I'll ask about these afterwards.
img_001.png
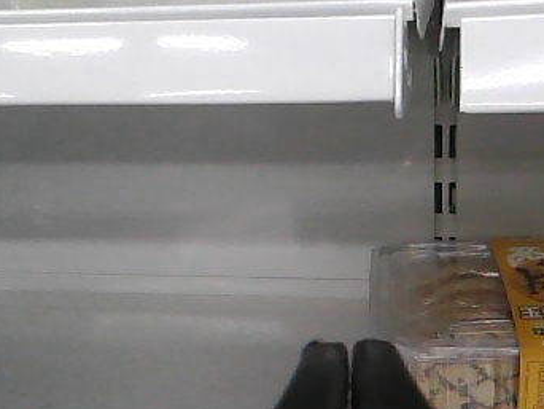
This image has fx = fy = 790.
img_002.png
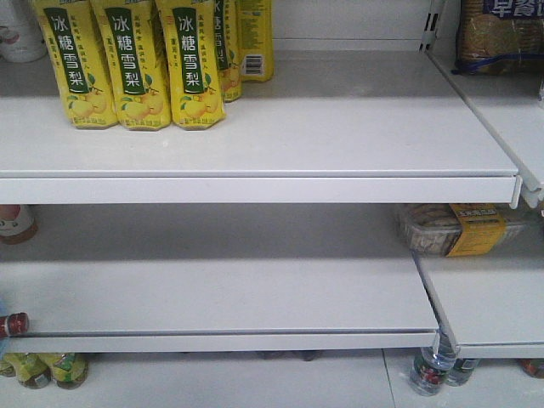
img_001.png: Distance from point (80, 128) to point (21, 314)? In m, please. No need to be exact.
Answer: 0.17 m.
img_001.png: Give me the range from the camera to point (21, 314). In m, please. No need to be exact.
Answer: 0.72 m.
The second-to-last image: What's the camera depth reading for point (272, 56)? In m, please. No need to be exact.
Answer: 0.26 m.
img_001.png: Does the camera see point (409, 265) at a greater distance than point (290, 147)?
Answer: No.
